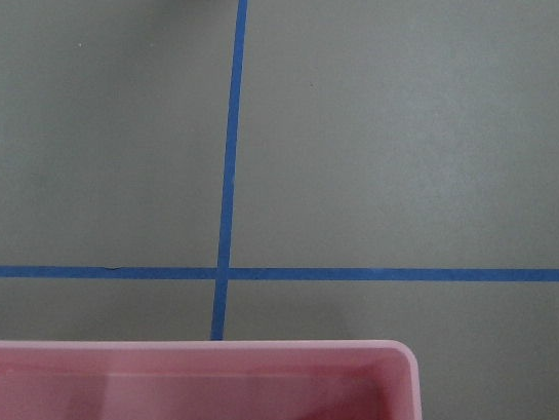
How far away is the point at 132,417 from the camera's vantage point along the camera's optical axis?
1.159 ft

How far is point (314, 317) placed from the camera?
0.374m

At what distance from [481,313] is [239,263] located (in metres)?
0.197

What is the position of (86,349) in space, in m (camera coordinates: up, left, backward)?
(-0.083, 0.114, -0.280)

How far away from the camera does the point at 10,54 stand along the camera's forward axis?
0.514 m

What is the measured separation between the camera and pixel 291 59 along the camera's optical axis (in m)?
0.477

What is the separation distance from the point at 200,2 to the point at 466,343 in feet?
1.412

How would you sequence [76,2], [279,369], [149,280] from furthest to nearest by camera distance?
[76,2]
[149,280]
[279,369]

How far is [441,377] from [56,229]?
1.136ft

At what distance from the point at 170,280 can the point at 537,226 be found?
0.308 metres

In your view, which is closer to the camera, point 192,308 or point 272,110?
point 192,308

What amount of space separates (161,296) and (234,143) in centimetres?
15.4

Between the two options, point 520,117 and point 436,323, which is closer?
point 436,323

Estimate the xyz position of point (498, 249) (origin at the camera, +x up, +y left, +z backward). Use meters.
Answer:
(-0.032, -0.179, -0.382)

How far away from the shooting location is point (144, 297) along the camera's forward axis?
1.292 ft

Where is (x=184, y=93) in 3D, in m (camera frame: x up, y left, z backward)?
(0.115, 0.094, -0.473)

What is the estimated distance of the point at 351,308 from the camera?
14.72 inches

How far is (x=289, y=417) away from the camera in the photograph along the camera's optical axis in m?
0.344

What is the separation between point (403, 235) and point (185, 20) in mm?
326

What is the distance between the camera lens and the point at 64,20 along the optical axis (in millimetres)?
528

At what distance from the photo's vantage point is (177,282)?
39.6 centimetres

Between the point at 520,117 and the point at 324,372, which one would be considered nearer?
the point at 324,372

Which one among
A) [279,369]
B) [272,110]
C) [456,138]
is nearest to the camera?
[279,369]
